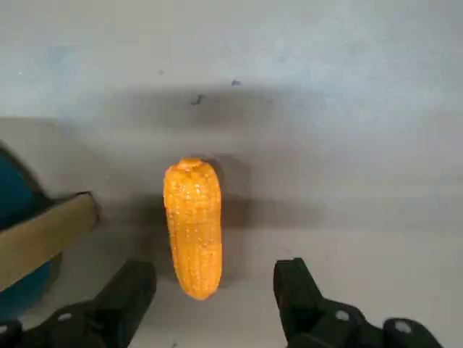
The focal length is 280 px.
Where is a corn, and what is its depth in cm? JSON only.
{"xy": [192, 188], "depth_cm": 20.8}
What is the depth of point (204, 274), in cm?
23.7
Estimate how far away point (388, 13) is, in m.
0.202
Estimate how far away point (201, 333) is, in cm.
30.0
